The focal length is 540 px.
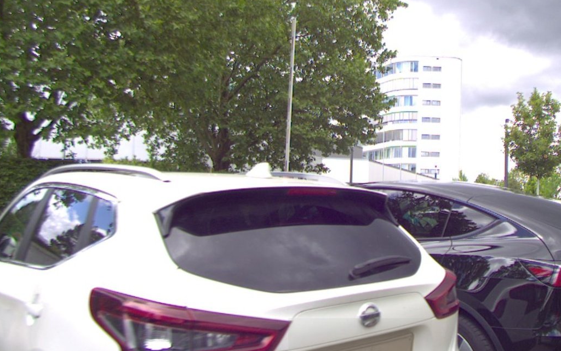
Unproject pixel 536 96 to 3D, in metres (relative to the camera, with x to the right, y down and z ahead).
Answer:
(9.31, -2.78, 18.92)

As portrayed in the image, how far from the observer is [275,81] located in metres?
24.6

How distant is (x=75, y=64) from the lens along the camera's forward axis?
11.7 metres

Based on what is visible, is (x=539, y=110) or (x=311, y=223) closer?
(x=311, y=223)

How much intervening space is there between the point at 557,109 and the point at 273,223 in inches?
762

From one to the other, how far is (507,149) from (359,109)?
6017 millimetres

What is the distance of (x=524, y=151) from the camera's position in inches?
740

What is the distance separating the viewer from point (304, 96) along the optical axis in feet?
72.6

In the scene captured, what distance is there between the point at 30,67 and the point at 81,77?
3.03 ft

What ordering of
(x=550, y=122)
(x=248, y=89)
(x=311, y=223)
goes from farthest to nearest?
1. (x=248, y=89)
2. (x=550, y=122)
3. (x=311, y=223)

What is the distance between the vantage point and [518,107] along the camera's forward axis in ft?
61.8

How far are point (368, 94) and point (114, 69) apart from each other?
533 inches

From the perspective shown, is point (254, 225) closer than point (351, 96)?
Yes

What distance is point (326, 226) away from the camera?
7.86 feet

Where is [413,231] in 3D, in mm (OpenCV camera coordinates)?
(661, 263, 2612)

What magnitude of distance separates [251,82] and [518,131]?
12.1 m

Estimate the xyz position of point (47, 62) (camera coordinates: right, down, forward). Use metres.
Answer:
(-4.38, -2.06, 11.09)

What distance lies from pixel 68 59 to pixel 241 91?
18.3 meters

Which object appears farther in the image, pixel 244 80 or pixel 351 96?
pixel 244 80

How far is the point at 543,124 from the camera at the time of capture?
1854 cm

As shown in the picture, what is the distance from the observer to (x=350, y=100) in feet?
71.4

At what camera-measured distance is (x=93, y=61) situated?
1220 cm

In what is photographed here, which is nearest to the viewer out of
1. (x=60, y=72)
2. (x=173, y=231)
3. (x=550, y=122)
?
(x=173, y=231)
